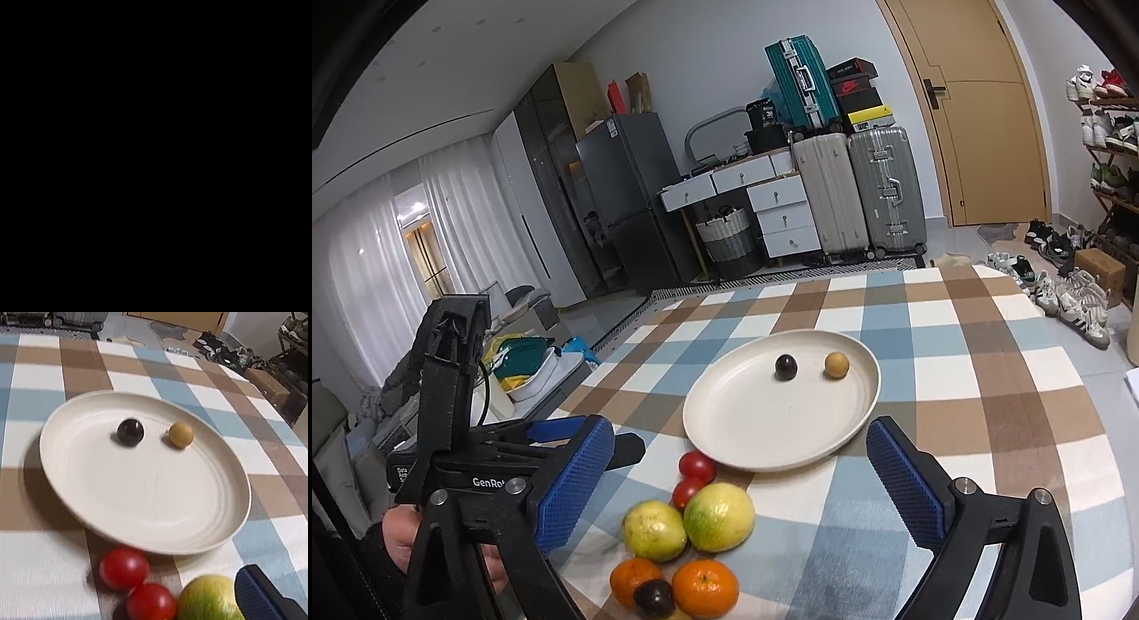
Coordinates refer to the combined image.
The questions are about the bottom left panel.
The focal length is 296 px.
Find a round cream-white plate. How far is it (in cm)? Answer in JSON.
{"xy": [216, 485], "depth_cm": 32.8}
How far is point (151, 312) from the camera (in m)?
2.433
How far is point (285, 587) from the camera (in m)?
0.258
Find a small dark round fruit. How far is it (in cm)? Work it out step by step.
Position in the image: (129, 431)
Edges: (120, 442), (140, 422)
Size in the image = sqrt((140 - 120)**2 + (442 - 422)**2) = 28 px
Real size ~ 3.3 cm
Distance = focal length * real size / size in the image = 296 * 3.3 / 28 = 34.9 cm
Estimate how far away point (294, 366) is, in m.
1.656
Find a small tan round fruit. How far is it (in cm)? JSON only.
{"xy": [180, 434], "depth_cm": 34.8}
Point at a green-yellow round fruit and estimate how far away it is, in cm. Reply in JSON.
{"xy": [211, 613], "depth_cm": 17.4}
